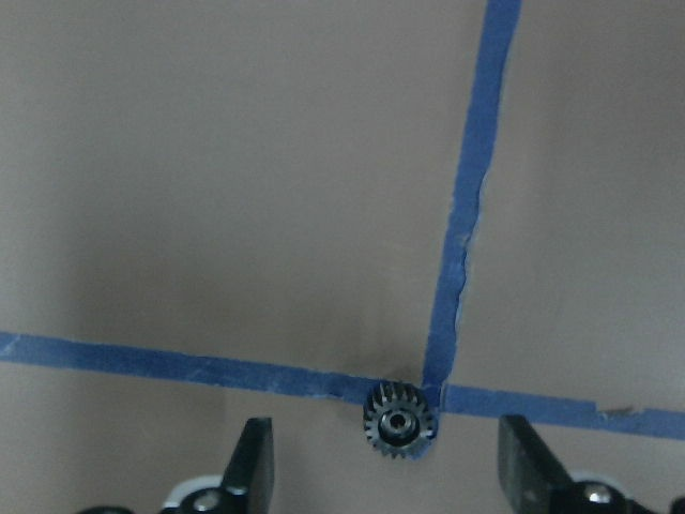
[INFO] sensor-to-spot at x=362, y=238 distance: 15.6 cm
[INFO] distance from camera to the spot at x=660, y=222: 15.5 cm
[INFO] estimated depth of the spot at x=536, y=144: 15.1 cm
